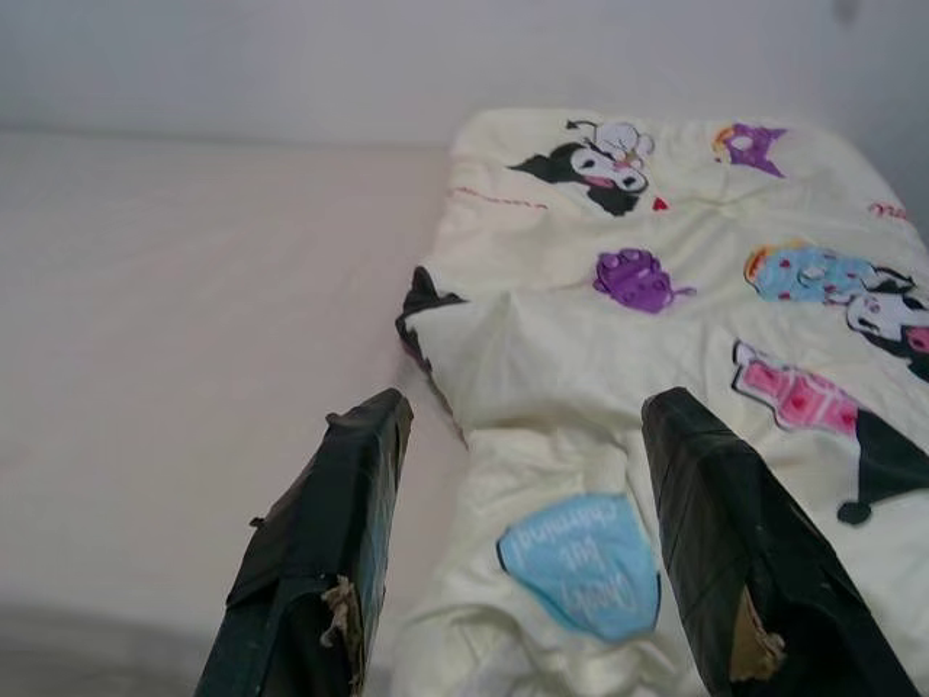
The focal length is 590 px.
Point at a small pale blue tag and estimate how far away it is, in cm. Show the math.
Position in the image: (578, 552)
Opposite edges: (536, 595), (649, 546)
Apparent span = √((649 − 536)² + (595 − 546)²) = 123 px
Physical span ≈ 6.5 cm
Depth = focal length × physical span / apparent span = 590 × 6.5 / 123 = 31.2 cm
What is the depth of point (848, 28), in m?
0.82
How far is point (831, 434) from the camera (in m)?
0.35
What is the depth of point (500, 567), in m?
0.31
